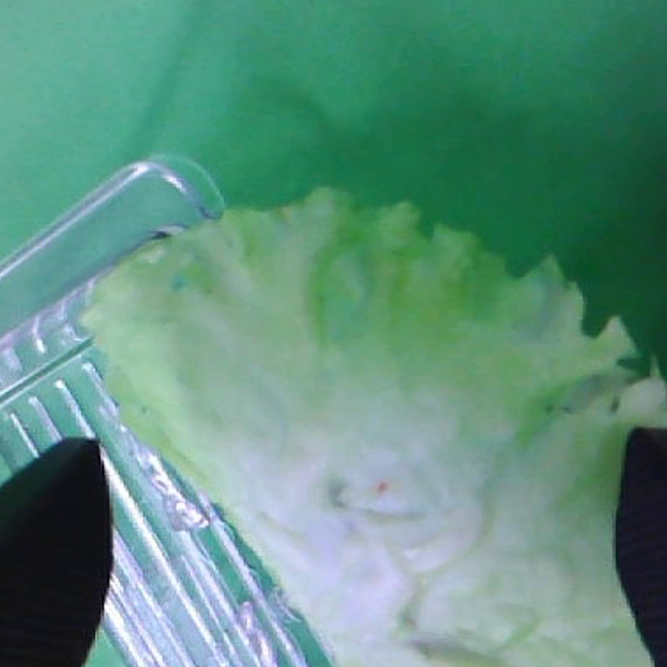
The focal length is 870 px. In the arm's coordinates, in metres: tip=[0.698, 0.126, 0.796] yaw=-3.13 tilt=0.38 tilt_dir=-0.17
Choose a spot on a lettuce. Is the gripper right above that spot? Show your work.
Lettuce: pixel (329, 341)
Spot straight below the gripper: (386, 458)
Offset right in the image ≈ -0.010 m
Offset up in the image ≈ 0.017 m
Image right, in the arm's axes = (cos(yaw), sin(yaw)) = (cos(-3.13), sin(-3.13)) = (-1.000, -0.012)
Image up, in the arm's axes = (-sin(yaw), cos(yaw)) = (0.012, -1.000)
Move = offset right × image right + offset up × image up = -0.010 × (-1.000, -0.012) + 0.017 × (0.012, -1.000) = (0.010, -0.017) m
Target = tip + move = (0.698, 0.126) + (0.010, -0.017) = (0.708, 0.109) m
Length of the move = √(0.010² + (-0.017)²) = 0.01972 m
Lined up (within 0.02 m)? 0.01972 < 0.02, so yes
